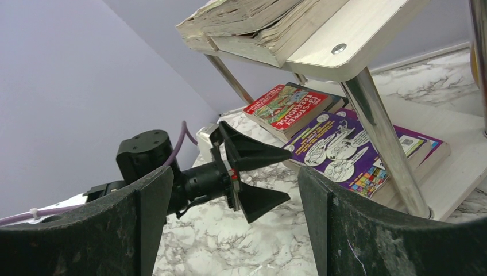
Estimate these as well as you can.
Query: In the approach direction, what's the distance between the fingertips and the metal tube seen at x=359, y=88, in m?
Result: 0.080 m
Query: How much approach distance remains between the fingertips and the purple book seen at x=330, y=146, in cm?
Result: 16.5 cm
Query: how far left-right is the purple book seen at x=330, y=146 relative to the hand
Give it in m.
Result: right 0.146 m
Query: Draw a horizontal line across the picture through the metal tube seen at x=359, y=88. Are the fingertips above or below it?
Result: below
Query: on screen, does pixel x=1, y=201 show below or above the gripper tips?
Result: below
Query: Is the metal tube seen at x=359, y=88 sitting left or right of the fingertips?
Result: right
